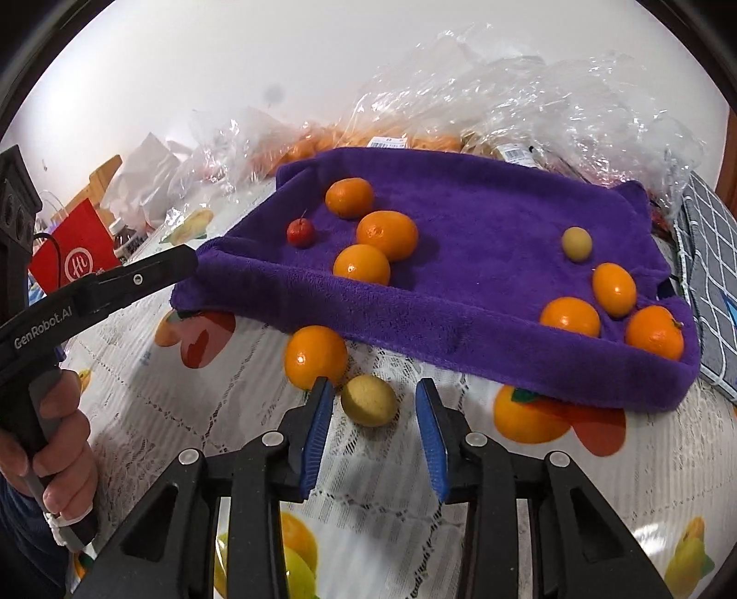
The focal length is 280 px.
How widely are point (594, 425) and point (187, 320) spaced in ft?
0.899

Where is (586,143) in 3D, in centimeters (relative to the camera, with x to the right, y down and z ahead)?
(24.8, -19.8, 21.5)

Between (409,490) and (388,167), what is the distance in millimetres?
286

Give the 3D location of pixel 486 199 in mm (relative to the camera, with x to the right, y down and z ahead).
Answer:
(106, -108, 240)

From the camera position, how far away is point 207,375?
0.496 feet

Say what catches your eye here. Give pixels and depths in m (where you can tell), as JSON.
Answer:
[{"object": "small yellow fruit", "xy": [368, 400], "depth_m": 0.115}, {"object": "blue star", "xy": [732, 308]}, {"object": "small red fruit", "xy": [301, 232], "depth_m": 0.206}, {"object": "red paper bag", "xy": [78, 254]}, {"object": "small yellow-green fruit", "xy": [576, 243], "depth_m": 0.166}, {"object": "purple towel", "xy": [484, 207], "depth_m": 0.231}]

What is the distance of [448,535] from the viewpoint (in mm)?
89

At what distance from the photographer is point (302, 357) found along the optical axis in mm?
126

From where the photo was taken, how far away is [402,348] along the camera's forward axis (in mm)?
143

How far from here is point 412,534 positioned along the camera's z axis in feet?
0.300

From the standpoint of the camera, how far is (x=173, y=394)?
14.4cm

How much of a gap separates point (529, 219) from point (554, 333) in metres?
0.152

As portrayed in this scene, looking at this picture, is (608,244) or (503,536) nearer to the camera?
(503,536)

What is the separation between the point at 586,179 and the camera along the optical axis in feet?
0.721

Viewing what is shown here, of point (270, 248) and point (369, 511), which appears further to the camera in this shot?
point (270, 248)

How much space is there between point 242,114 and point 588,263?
39.2 cm

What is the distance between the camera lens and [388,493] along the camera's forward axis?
0.106 metres
